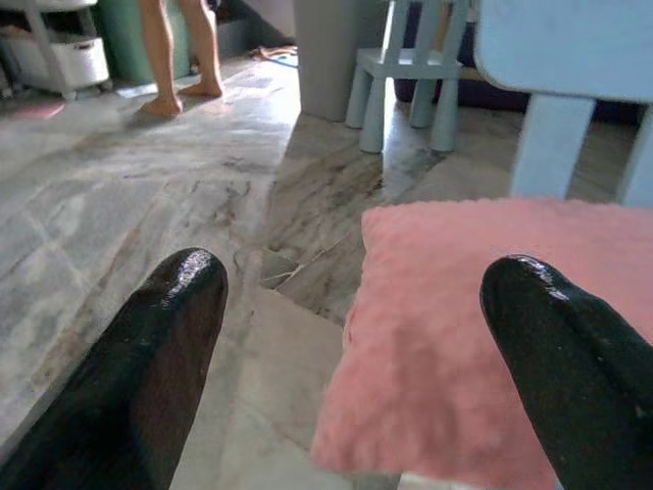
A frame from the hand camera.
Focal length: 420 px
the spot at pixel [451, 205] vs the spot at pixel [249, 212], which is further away the spot at pixel [249, 212]
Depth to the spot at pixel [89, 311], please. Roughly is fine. about 75cm
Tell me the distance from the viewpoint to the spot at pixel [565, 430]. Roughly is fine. about 7cm
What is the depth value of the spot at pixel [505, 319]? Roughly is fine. about 9cm
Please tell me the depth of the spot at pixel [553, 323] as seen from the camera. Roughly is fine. about 7cm
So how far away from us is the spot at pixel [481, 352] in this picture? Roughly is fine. about 23cm
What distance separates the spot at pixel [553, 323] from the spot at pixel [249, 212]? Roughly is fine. about 97cm
